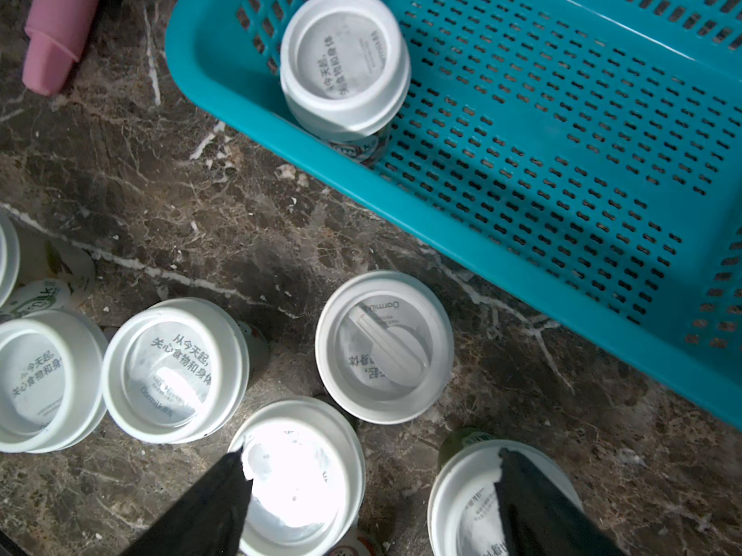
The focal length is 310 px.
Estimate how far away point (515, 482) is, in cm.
8.2
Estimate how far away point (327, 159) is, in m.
0.13
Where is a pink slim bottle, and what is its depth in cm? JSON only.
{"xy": [59, 20], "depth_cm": 24.1}
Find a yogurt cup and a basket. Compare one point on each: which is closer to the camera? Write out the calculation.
Yogurt cup: at (343, 47), depth ~ 17.4 cm
Basket: at (600, 161), depth ~ 22.5 cm
Compare the depths: 17.4 < 22.5
Closer to the camera: yogurt cup
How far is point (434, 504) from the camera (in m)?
0.15
